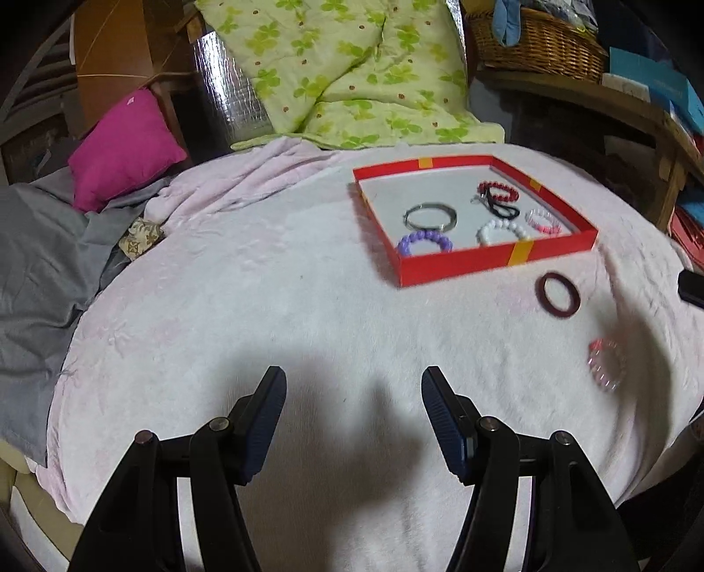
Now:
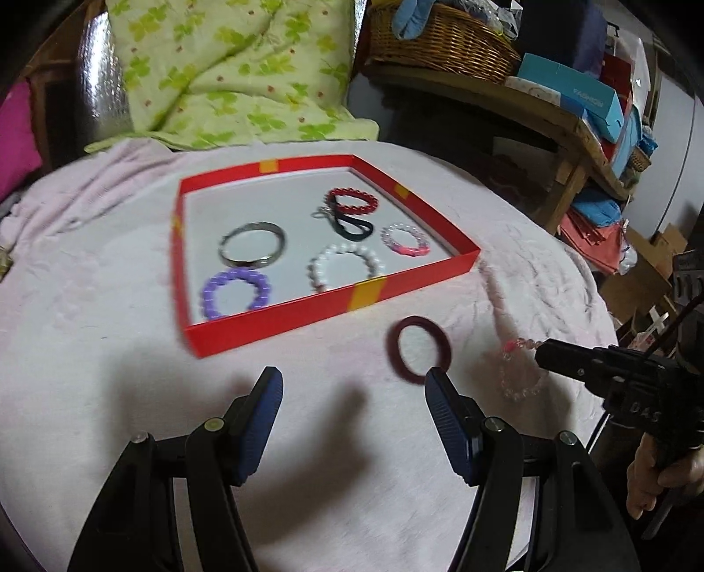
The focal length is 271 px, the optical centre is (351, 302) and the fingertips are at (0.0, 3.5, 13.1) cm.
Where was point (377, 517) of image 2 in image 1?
[528, 407]
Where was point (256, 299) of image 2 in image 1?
[442, 252]
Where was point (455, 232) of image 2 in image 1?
[579, 218]
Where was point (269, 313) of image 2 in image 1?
[455, 257]
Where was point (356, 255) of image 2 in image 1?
[509, 230]
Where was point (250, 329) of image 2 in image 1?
[444, 266]
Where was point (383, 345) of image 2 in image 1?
[533, 288]
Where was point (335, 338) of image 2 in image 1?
[500, 281]
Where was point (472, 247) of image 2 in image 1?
[592, 230]
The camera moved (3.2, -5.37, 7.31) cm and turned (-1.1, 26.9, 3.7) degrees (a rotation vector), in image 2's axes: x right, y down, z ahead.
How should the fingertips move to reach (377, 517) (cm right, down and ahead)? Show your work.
Match in image 1: (528, 407)
Lens distortion: too large to triangulate
Estimated depth: about 11.1 cm
Right of the camera: about 1.4 cm
Down from the camera: about 11.6 cm
From the fingertips = (right, down, depth) - fingertips = (1.4, 11.6, 11.1) - (0.0, 3.5, 13.1) = (1.4, 8.1, -2.0) cm
If I closed now, would that point be between the fingertips? no
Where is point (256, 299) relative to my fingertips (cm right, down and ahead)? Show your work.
Match in image 1: (442, 252)
Lens distortion: too large to triangulate
Estimated depth: about 18.9 cm
Right of the camera: about -7.0 cm
Down from the camera: about -0.2 cm
From the fingertips = (right, down, depth) - fingertips = (-7.0, -0.2, 18.9) - (0.0, 3.5, 13.1) = (-7.0, -3.7, 5.8) cm
If I closed now, would that point be between the fingertips? no
